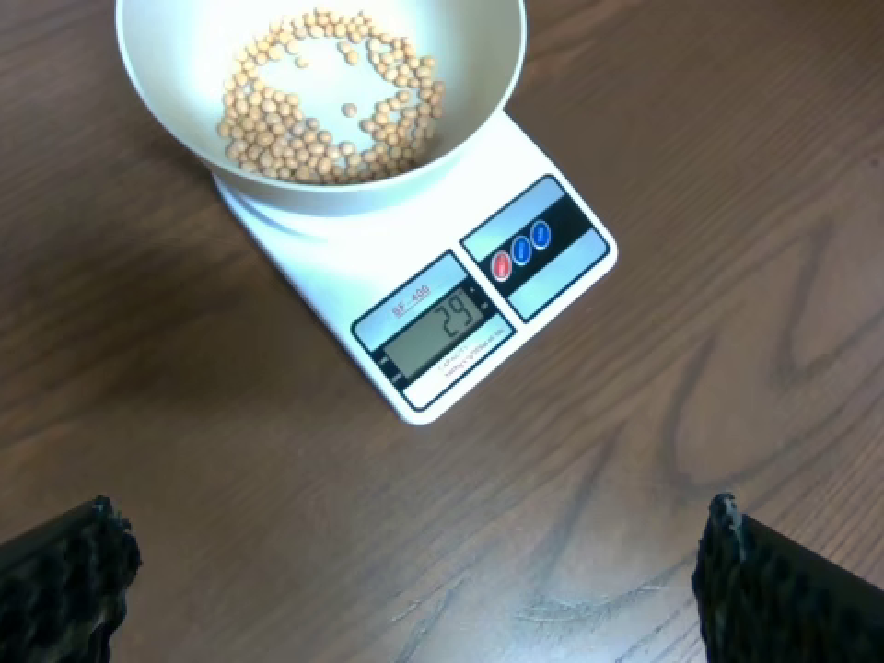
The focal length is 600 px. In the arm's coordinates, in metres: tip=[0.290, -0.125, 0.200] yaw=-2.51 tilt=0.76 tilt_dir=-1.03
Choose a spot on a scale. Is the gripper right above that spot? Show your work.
Scale: pixel (439, 277)
Going straight down, the gripper lands at: (378, 524)
Offset right in the image ~ 0.026 m
Offset up in the image ~ 0.121 m
Image right, in the arm's axes = (cos(yaw), sin(yaw)) = (cos(-2.51), sin(-2.51)) = (-0.807, -0.590)
Image up, in the arm's axes = (-sin(yaw), cos(yaw)) = (0.590, -0.807)
Move = offset right * image right + offset up * image up = 0.026 * (-0.807, -0.590) + 0.121 * (0.590, -0.807) = (0.050, -0.113) m
Goal = tip + move = (0.290, -0.125) + (0.050, -0.113) = (0.340, -0.238) m
Distance to move = sqrt(0.050**2 + (-0.113)**2) = 0.124 m
Lined up (within 0.02 m)? 0.124 >= 0.02, so no
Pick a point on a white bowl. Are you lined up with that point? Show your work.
White bowl: pixel (181, 35)
Going straight down, the gripper lands at: (378, 524)
Offset right in the image ~ -0.099 m
Offset up in the image ~ 0.211 m
Image right, in the arm's axes = (cos(yaw), sin(yaw)) = (cos(-2.51), sin(-2.51)) = (-0.807, -0.590)
Image up, in the arm's axes = (-sin(yaw), cos(yaw)) = (0.590, -0.807)
Move = offset right * image right + offset up * image up = -0.099 * (-0.807, -0.590) + 0.211 * (0.590, -0.807) = (0.204, -0.112) m
Goal = tip + move = (0.290, -0.125) + (0.204, -0.112) = (0.494, -0.237) m
Distance to move = sqrt(0.204**2 + (-0.112)**2) = 0.233 m
Lined up (within 0.02 m)? 0.233 >= 0.02, so no
